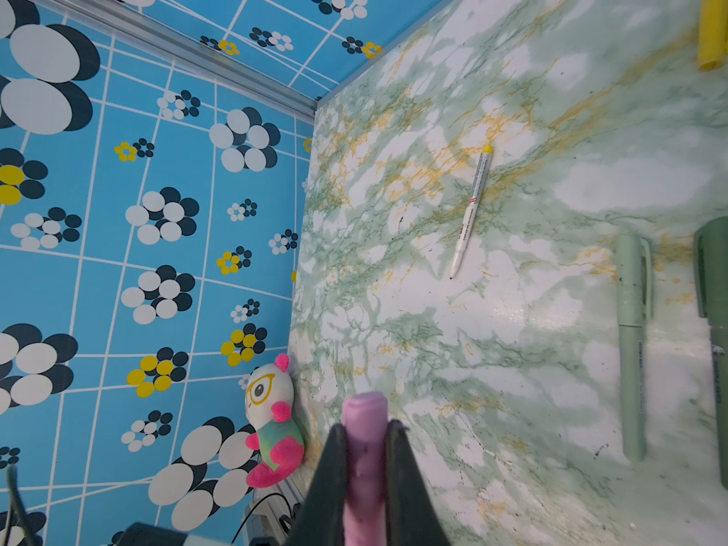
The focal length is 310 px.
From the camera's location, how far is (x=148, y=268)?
569mm

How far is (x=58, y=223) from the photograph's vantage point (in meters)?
0.491

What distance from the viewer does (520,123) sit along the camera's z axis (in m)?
0.284

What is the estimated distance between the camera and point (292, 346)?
0.637m

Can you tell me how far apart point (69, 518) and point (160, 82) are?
2.443 ft

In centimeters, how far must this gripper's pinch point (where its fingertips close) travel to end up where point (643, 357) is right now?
21.3

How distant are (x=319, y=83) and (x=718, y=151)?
24.77 inches

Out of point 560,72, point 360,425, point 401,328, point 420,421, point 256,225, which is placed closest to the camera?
point 360,425

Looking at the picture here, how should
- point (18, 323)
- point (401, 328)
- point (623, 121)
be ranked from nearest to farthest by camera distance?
1. point (623, 121)
2. point (401, 328)
3. point (18, 323)

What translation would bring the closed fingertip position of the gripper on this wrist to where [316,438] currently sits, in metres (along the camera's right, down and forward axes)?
(-0.079, 0.217, 0.430)

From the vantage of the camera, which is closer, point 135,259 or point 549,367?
point 549,367

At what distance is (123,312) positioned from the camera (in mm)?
552

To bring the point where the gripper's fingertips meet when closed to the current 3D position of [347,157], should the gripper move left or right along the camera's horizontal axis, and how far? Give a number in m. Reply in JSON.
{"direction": "left", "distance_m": 0.026}

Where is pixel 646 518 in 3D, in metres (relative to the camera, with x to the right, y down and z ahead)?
(0.176, 0.145, 0.196)

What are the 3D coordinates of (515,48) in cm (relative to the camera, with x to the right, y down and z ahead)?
(14.7, -20.6, 29.4)

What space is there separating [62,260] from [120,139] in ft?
0.712

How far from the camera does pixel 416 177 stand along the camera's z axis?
1.276 feet

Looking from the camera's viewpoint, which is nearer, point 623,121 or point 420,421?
point 623,121

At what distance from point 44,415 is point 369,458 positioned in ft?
2.275

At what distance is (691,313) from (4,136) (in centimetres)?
81.3

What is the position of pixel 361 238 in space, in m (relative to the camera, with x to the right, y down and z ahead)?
(-0.003, -0.051, 0.474)

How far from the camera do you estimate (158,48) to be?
1.774 feet

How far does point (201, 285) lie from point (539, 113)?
625 millimetres

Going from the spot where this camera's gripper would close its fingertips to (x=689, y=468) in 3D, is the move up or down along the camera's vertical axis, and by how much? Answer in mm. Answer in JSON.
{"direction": "down", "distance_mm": 60}

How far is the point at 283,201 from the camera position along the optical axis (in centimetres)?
71.3

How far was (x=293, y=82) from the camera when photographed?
64.1 centimetres

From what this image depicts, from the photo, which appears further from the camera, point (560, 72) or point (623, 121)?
point (560, 72)
